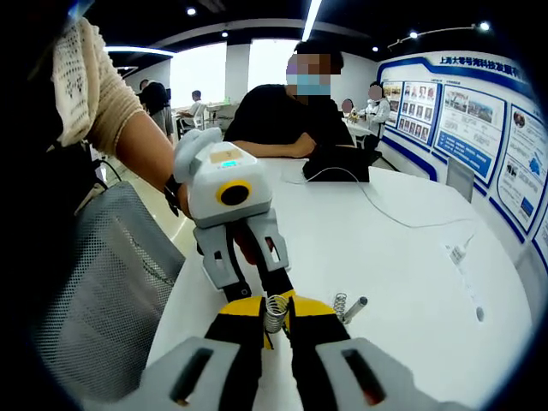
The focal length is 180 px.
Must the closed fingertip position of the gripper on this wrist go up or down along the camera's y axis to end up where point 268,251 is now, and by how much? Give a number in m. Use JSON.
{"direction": "up", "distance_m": 0.025}

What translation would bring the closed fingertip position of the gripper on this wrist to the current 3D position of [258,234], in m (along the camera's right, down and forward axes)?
(-0.023, -0.040, 0.046)

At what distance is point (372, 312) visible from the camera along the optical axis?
205mm

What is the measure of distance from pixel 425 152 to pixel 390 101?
1672 millimetres

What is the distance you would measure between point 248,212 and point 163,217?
5.608 ft

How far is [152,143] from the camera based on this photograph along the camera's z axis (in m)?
0.211

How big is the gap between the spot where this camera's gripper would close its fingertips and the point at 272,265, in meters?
0.037

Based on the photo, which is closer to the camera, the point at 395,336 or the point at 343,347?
the point at 343,347

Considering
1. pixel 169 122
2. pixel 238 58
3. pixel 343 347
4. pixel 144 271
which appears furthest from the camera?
pixel 238 58

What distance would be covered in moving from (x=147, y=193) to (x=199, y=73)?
11.408 ft

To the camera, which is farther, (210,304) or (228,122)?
(228,122)

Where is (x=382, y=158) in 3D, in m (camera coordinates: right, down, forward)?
(2.393, -1.208, 3.507)

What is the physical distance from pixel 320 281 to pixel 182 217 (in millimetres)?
1614

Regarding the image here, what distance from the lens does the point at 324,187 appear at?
49.8 centimetres

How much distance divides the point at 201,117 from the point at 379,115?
140.19 inches

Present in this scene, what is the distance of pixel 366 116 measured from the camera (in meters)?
1.958

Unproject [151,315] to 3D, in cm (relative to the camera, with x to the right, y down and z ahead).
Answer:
(-19.5, 16.2, 19.5)

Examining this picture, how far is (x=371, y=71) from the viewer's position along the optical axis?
3.057 metres

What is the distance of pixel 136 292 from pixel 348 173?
0.602 meters

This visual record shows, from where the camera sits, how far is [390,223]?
376 millimetres

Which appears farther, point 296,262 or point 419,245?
point 419,245

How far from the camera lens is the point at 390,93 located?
9.059ft

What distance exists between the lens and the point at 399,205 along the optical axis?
1.461 feet

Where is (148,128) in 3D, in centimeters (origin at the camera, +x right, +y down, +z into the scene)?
(-20.2, -13.1, 20.7)

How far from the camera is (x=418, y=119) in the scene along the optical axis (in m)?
2.053

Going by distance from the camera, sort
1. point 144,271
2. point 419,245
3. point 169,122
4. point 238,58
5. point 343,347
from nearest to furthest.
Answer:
point 343,347 → point 144,271 → point 419,245 → point 169,122 → point 238,58

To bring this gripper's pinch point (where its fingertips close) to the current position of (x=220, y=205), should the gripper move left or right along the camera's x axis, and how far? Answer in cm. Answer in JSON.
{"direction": "left", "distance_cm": 5.1}
